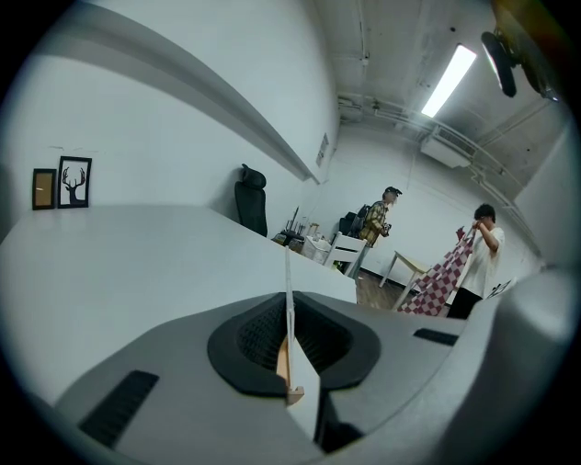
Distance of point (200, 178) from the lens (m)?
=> 0.721 m
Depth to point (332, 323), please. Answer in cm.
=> 7.0 cm
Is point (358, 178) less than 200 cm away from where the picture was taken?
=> no
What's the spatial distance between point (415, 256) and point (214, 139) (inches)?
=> 134.1 in
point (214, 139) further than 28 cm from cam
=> yes
